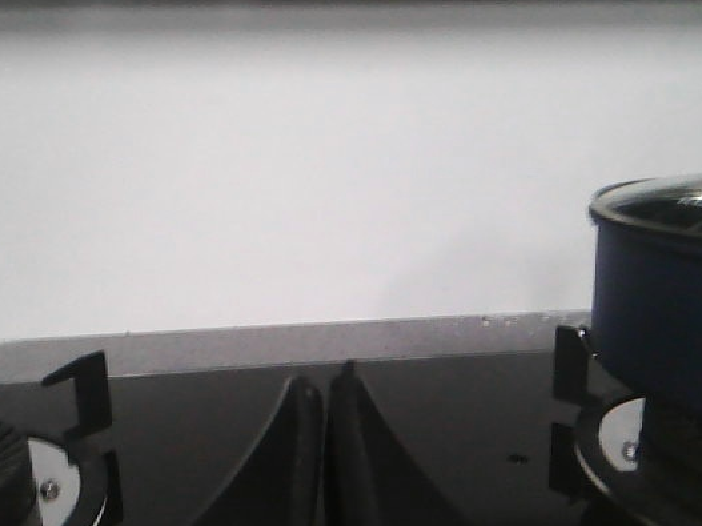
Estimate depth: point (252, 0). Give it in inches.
20.2 in, roughly.

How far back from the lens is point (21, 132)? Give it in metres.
Maybe 0.510 m.

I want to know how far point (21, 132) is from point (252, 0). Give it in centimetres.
About 21.2 cm apart.

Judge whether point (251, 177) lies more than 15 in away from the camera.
Yes

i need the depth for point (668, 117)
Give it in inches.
Maybe 23.3 in.

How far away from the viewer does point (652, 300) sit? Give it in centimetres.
Roughly 30.8 cm from the viewpoint.

